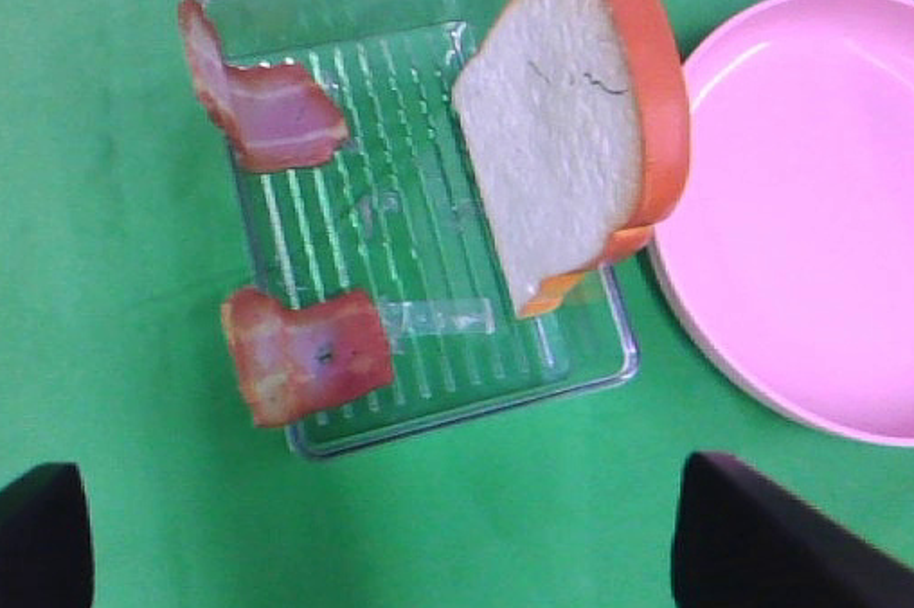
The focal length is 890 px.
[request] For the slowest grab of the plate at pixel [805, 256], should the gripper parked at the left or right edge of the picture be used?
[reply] left
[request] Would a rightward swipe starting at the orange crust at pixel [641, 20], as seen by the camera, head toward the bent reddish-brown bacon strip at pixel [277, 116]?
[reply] no
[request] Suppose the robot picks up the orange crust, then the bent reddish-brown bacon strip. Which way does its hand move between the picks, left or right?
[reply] left
